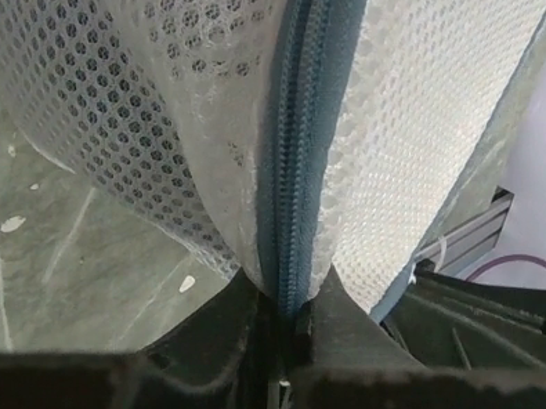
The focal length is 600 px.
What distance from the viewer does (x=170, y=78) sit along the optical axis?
0.363ft

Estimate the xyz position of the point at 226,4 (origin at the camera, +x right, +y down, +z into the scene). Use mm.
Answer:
(-8, -34, 102)

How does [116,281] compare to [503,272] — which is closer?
[116,281]

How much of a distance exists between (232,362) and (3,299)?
0.599 feet

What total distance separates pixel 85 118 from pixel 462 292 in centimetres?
15.8

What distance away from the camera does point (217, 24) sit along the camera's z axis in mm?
103

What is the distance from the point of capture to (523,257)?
0.640 meters

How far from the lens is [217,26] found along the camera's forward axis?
10.3 cm

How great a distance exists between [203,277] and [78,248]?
8.5 cm

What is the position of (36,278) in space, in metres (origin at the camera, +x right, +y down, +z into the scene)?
(-0.090, 0.028, 0.238)

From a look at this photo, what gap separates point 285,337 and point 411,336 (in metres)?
0.155

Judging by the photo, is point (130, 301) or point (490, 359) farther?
point (130, 301)

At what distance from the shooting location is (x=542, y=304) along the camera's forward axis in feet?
0.752

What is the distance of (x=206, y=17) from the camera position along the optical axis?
4.07 inches

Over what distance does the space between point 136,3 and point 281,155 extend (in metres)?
0.040

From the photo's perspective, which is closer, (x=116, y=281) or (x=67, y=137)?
(x=67, y=137)

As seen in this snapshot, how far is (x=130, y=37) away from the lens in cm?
11.4

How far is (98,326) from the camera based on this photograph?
27.6 cm

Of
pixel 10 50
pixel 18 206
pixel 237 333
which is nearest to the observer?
pixel 237 333

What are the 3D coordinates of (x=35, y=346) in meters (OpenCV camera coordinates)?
(-0.096, 0.058, 0.254)

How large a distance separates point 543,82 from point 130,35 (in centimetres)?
60.7

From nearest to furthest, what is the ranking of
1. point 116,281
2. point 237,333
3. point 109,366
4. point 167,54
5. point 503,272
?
point 109,366
point 237,333
point 167,54
point 116,281
point 503,272

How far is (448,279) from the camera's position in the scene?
231mm
